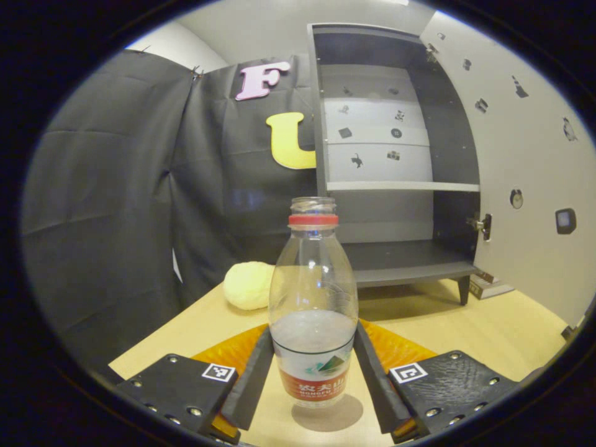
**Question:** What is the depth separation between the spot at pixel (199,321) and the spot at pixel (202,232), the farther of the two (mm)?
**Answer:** 429 millimetres

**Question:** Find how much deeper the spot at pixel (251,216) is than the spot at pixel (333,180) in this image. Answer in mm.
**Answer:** 170 millimetres

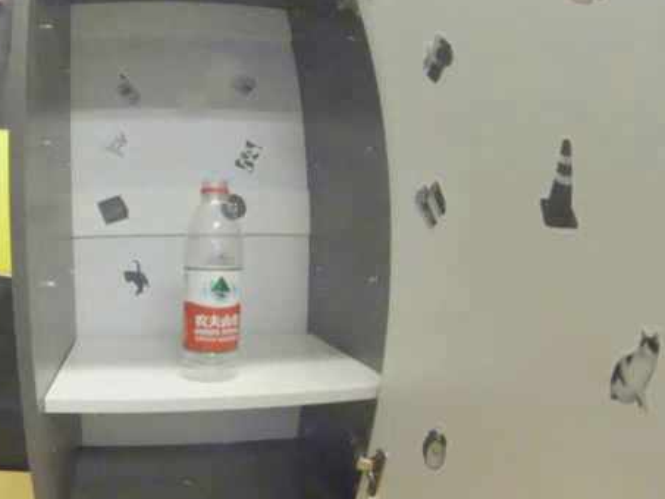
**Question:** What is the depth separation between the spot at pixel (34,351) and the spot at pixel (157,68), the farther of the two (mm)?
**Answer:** 344 millimetres

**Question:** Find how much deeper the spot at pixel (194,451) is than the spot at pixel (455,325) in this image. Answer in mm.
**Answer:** 240 millimetres

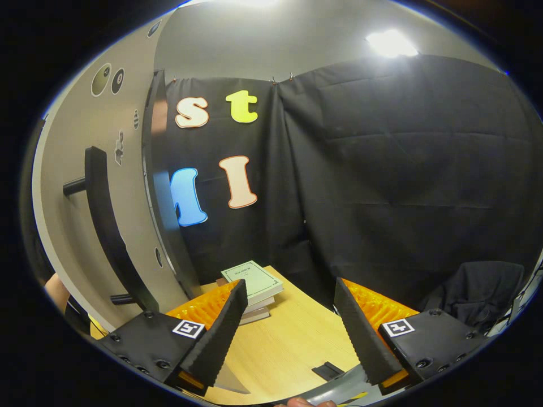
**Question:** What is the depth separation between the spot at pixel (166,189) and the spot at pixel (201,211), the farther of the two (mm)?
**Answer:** 279 millimetres

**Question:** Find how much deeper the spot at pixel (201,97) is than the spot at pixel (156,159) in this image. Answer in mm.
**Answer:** 383 millimetres

